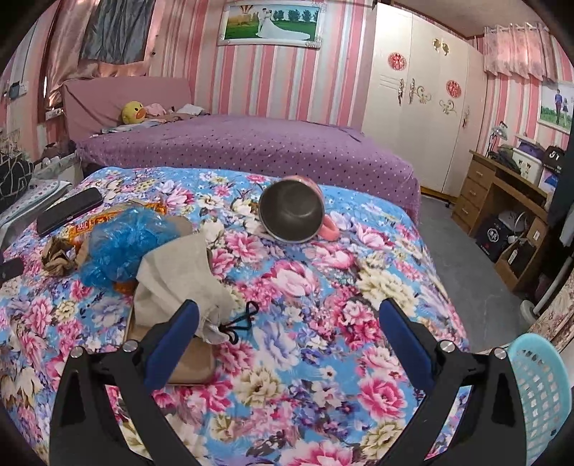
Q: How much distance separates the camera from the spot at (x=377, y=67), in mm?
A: 1612 mm.
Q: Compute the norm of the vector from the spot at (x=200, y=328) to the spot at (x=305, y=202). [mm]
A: 200 mm.
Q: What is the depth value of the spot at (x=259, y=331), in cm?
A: 16.4 cm.
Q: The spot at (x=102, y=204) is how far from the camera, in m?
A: 0.291 m.
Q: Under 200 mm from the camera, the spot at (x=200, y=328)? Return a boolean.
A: True
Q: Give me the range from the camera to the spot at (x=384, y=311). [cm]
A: 10.5 cm.
